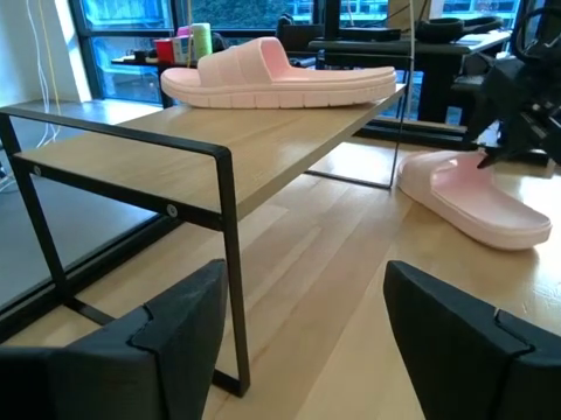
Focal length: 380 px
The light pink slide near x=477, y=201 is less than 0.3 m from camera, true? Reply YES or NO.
NO
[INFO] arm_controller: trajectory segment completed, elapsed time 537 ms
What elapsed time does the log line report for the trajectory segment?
The log line reports an elapsed time of 537 ms.
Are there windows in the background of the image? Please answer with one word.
Yes
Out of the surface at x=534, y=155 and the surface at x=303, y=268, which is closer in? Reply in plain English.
Of the surface at x=534, y=155 and the surface at x=303, y=268, the one in front from the camera's view is the surface at x=303, y=268.
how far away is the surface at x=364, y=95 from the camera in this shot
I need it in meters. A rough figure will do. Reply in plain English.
The surface at x=364, y=95 sits 0.4 m from the camera.
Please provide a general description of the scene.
A light pink slide sandal rests on a small wooden shelf with a black metal frame, while a matching sandal is on the light wooden surface to the right, near a dark robotic device. Large windows and cluttered tables are visible in the background.
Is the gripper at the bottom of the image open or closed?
It is open.
